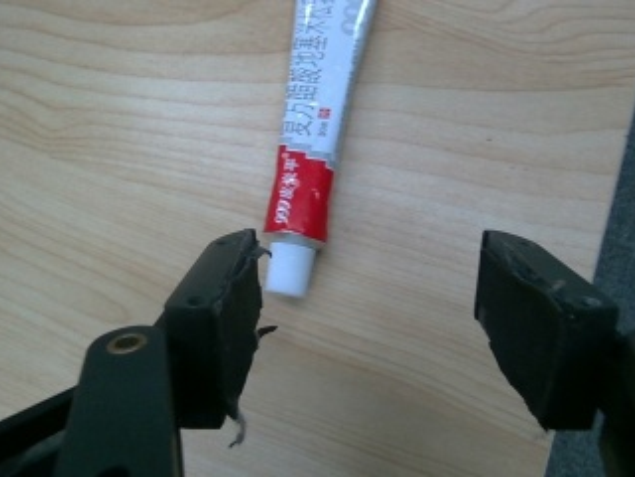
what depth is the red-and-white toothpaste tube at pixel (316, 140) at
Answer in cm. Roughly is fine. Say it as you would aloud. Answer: fourteen centimetres
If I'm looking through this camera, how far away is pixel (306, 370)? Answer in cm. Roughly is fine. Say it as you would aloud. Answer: fifteen centimetres
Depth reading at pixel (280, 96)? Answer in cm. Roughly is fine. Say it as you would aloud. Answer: sixteen centimetres
